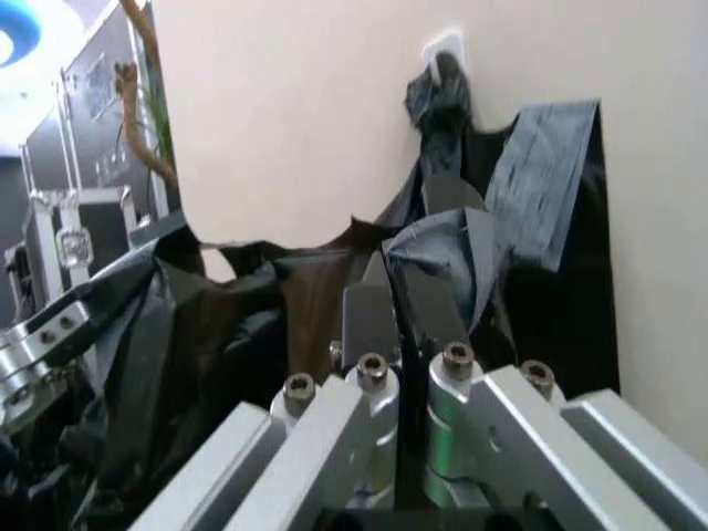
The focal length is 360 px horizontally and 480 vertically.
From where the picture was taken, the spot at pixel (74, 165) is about 167.2 centimeters away.
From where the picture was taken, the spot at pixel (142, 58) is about 124.8 centimeters away.
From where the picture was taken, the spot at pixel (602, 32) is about 33.4 centimeters away.
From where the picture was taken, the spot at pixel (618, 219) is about 34.1 centimeters away.
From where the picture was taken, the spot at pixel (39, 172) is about 197.2 centimeters away.
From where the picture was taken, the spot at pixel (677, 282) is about 32.1 centimeters away.
